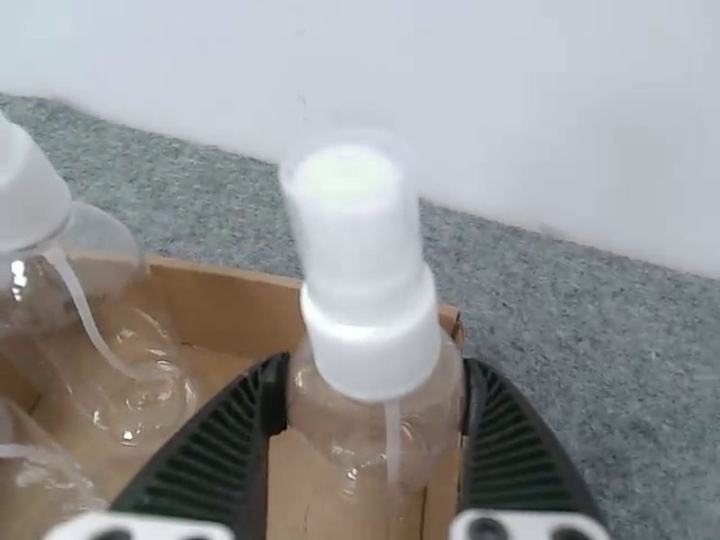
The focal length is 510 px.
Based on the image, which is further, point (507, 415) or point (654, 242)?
point (654, 242)

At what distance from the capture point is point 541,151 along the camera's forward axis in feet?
0.830

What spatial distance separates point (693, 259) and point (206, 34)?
281 millimetres

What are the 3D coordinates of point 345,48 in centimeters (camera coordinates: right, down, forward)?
(-1.2, -10.7, 24.4)

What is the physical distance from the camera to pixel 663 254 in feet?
0.902

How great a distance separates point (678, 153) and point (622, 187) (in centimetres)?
2.9

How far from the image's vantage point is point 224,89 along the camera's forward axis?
28.2 centimetres

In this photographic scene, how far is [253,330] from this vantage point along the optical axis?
0.202 m

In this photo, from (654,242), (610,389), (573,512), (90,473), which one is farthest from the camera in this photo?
(654,242)

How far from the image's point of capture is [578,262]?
0.884 feet

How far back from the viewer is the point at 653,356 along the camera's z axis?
0.773 ft

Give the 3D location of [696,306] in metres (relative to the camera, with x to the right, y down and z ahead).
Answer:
(0.164, 0.018, 0.256)

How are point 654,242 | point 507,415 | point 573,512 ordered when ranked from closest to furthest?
point 573,512, point 507,415, point 654,242

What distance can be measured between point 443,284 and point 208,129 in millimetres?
171

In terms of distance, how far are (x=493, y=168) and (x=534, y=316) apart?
0.081 m

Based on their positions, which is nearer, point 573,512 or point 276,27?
point 573,512

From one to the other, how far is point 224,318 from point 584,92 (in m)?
0.183

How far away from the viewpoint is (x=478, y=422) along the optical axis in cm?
10.1

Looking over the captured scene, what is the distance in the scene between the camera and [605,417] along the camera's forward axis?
0.214 metres

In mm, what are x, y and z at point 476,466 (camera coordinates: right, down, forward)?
(19, 34, 89)

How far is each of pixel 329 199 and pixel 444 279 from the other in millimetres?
191

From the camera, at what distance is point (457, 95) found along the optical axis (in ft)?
0.802

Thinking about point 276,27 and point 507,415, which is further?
point 276,27
